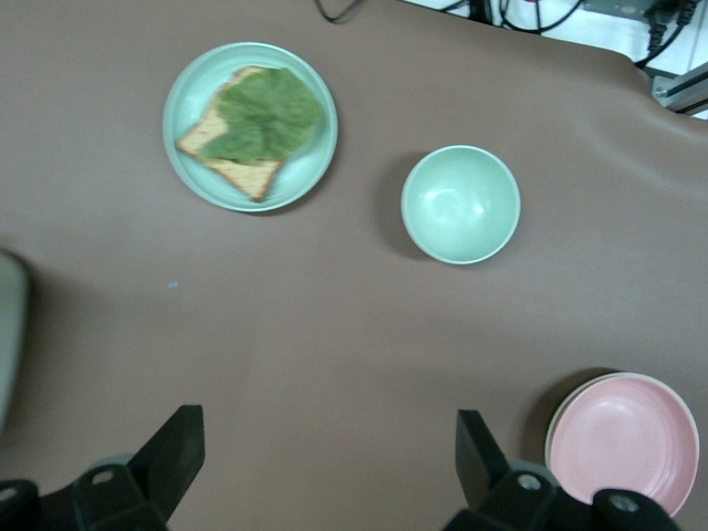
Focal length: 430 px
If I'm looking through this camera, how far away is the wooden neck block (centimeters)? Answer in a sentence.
I can't tell, because I don't see any wooden neck block.
Work out how far point column 156, row 392 is from the camera's viewpoint. [centimeters] Answer in a sentence.
The distance from the camera to point column 156, row 392 is 52.9 centimetres.
For this image, determine the depth of point column 47, row 243. [centimeters] Answer in a sentence.
The camera sees point column 47, row 243 at a depth of 52.0 centimetres.
Camera distance of the pale pink plate (centimeters)? Answer in a sentence.
As far as I can tell, the pale pink plate is 54.1 centimetres from the camera.
